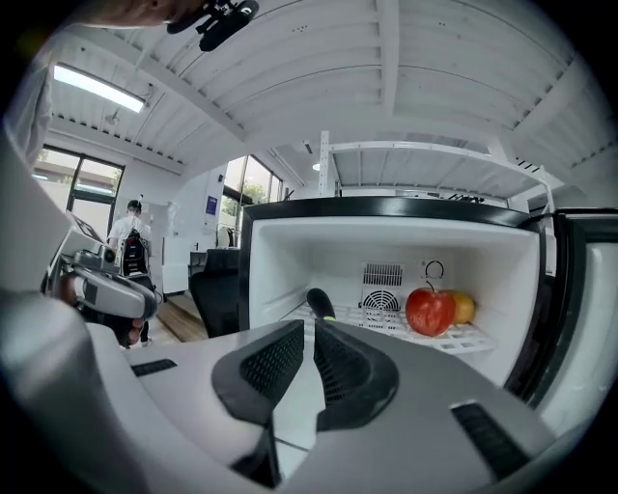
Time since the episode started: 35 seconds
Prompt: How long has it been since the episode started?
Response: It has been 35 seconds since the episode started.

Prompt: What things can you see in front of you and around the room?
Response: I can see an open fridge, a red apple, a yellow-orange fruit, a dark rounded object, a white metal rack, a black chair, windows and a person with a backpack.

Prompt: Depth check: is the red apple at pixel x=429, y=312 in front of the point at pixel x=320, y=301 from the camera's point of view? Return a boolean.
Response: true

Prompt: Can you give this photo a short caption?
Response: A gripper reaches toward an open mini fridge with fruit inside.

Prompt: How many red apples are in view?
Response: Just one.

